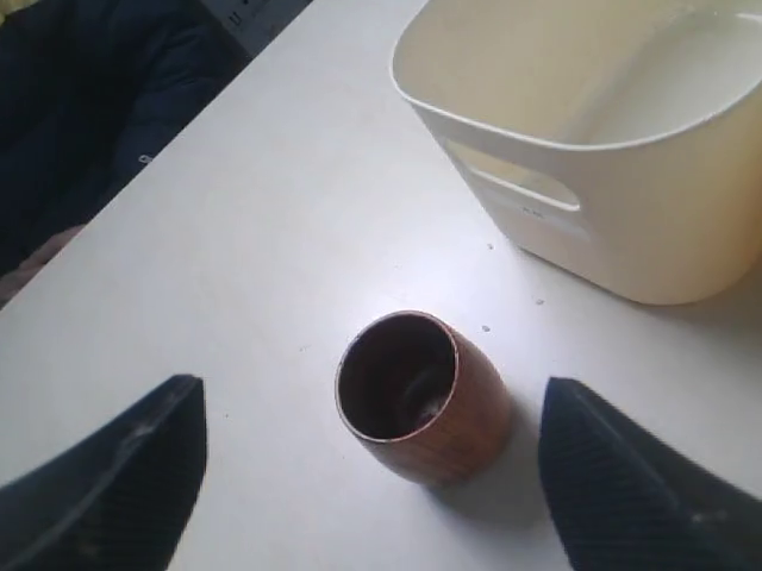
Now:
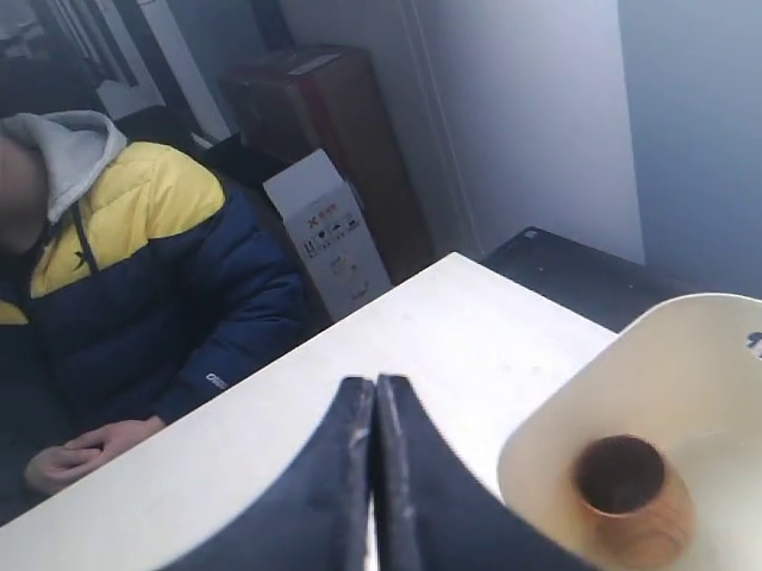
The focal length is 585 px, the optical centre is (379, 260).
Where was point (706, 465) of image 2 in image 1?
[681, 46]
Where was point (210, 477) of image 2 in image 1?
[154, 242]
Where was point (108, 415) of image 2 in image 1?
[54, 226]
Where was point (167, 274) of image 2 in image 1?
[49, 55]
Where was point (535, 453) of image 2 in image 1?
[461, 62]
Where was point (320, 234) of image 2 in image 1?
[245, 2]
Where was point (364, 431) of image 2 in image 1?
on the gripper
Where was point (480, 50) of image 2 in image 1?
out of view
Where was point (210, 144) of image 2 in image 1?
out of view
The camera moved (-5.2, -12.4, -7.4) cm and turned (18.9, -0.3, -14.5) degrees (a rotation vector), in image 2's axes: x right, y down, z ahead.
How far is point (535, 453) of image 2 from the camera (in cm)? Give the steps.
In image 1: (461, 62)
Lens distortion: small
Without the rotation = (461, 62) rotated by (-18.9, 0.3, 14.5) degrees = (481, 286)
Disparity in y = 286 − 453 = -167 px
Pixels from centre = 286 − 260 = 26 px
Depth = (focal length × move down − pixels from centre × move ahead) ÷ disparity = (585 × (-12.4) − 26 × (-7.4)) ÷ (-167) = (-7254 − (-192.4)) ÷ (-167) = -7061.6 ÷ (-167) = 42.3 cm
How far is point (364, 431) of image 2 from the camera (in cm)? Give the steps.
In image 1: it moves with the camera, so can't triangulate
Depth ≈ 9.2 cm
